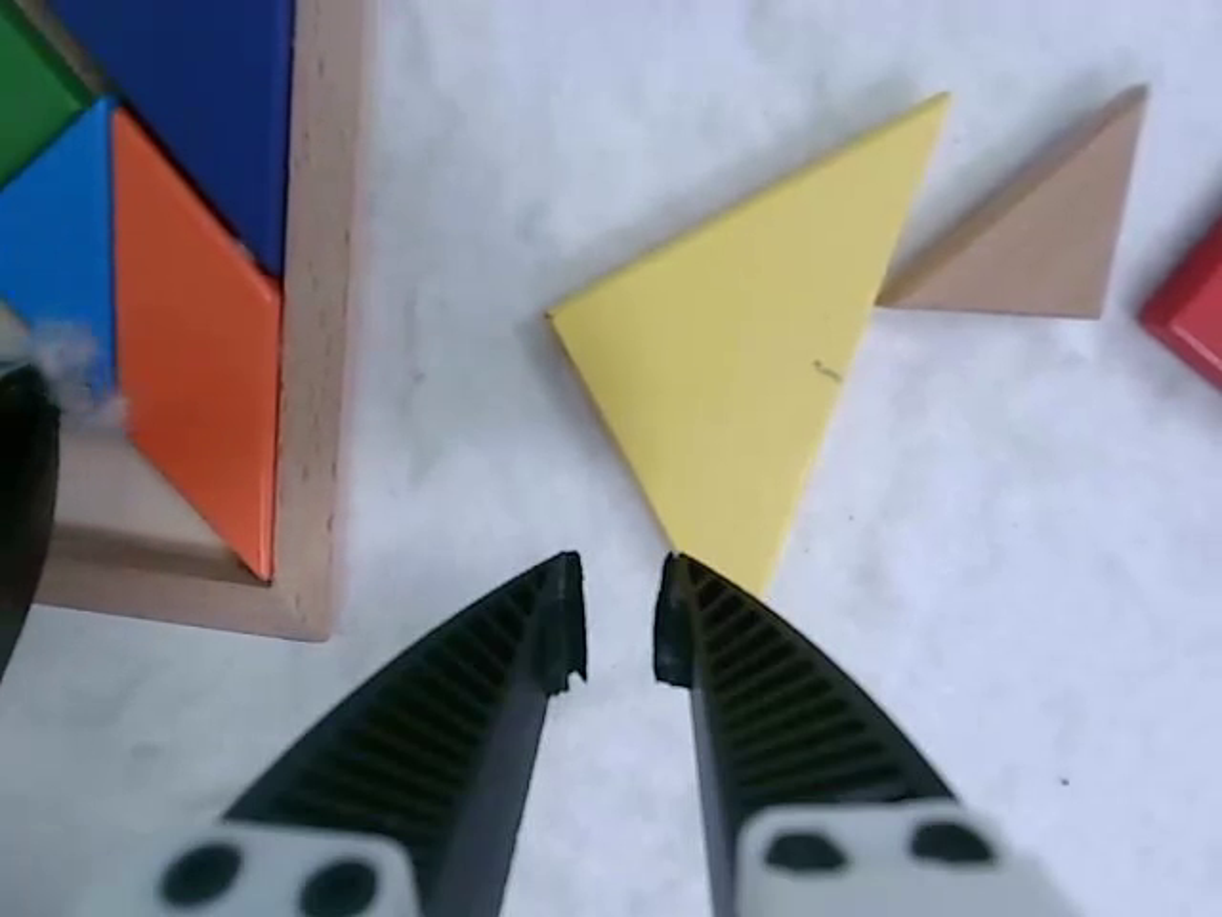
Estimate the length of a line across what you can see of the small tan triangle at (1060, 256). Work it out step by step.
Real size ≈ 2.4 cm
Endpoints: (1001, 183), (1102, 307)
Size in pixels = √((1102 − 1001)² + (307 − 183)²) = 160 px
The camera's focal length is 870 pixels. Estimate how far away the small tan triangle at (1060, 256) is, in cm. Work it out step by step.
Distance = focal length × real size / size in pixels = 870 × 2.4 / 160 = 13.1 cm
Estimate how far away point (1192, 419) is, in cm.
14.2
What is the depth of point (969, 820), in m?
0.07
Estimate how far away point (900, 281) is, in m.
0.13
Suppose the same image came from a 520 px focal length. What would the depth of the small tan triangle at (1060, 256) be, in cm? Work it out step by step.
Distance = focal length × real size / size in pixels = 520 × 2.4 / 160 = 7.8 cm
